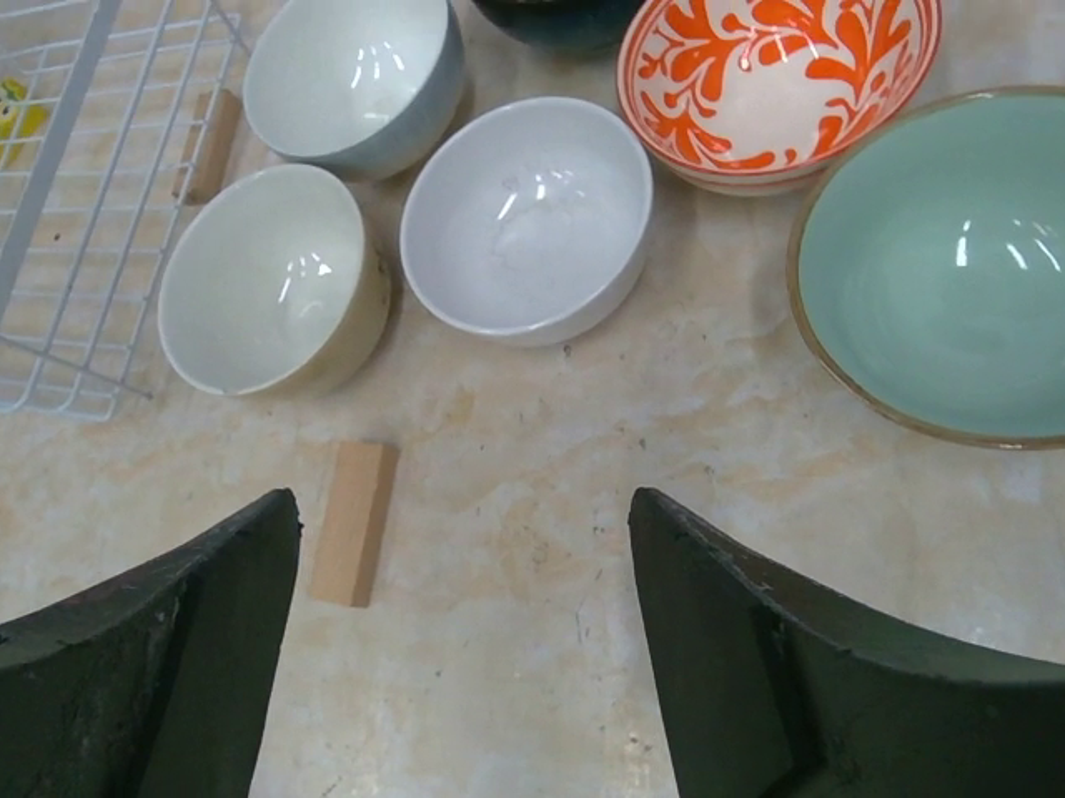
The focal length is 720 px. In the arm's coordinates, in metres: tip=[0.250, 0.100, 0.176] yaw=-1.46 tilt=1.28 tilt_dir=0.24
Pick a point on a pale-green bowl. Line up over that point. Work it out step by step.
Pale-green bowl: pixel (1010, 268)
Going straight down, the gripper lands at: (630, 595)
Offset right in the picture ≈ 0.148 m
Offset up in the picture ≈ 0.100 m
Picture right, in the arm's axes = (cos(yaw), sin(yaw)) = (cos(-1.46), sin(-1.46)) = (0.111, -0.994)
Picture up, in the arm's axes = (-sin(yaw), cos(yaw)) = (0.994, 0.111)
Move = offset right × picture right + offset up × picture up = 0.148 × (0.111, -0.994) + 0.100 × (0.994, 0.111) = (0.116, -0.136) m
New position = tip + move = (0.250, 0.100) + (0.116, -0.136) = (0.366, -0.036) m
Length of the move = √(0.116² + (-0.136)²) = 0.179 m
Lined up before the move (within 0.02 m)? 0.179 ≥ 0.02, so no
